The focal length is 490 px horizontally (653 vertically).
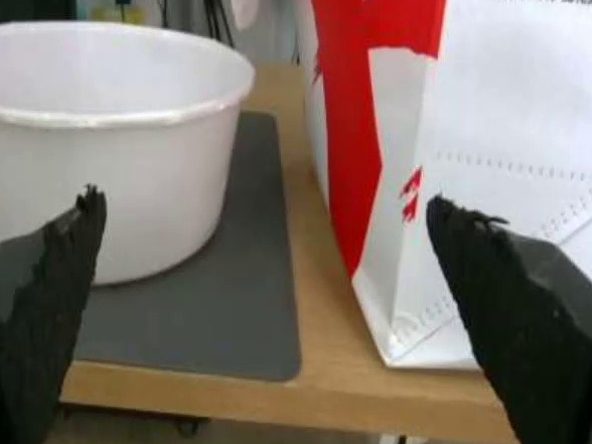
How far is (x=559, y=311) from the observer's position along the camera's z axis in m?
0.10

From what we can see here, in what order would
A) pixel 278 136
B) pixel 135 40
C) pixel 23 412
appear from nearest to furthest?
1. pixel 23 412
2. pixel 135 40
3. pixel 278 136

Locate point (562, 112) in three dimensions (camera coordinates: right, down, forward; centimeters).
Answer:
(11.7, -3.7, 23.4)

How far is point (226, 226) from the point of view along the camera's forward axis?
0.38 m

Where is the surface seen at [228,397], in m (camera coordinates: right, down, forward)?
(-0.037, 0.070, 0.257)

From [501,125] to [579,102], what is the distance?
32 mm

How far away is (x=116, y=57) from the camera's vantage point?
428 mm

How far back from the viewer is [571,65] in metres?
0.23

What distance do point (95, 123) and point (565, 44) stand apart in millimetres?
219

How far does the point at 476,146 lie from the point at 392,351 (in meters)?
0.09

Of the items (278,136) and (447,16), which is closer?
(447,16)

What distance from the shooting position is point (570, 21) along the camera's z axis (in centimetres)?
22.4

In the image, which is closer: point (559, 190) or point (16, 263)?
point (16, 263)

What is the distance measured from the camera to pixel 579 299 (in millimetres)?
100

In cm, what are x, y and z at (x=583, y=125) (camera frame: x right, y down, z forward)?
(12.7, -3.3, 23.5)

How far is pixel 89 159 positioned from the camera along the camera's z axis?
25.1cm

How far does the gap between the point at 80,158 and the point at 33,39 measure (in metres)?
0.20

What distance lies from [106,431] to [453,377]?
110.2 cm

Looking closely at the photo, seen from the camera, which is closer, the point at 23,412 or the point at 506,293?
the point at 23,412

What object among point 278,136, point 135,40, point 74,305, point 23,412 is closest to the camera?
point 23,412

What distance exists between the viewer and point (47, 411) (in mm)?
95

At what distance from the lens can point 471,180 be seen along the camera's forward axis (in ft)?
0.80
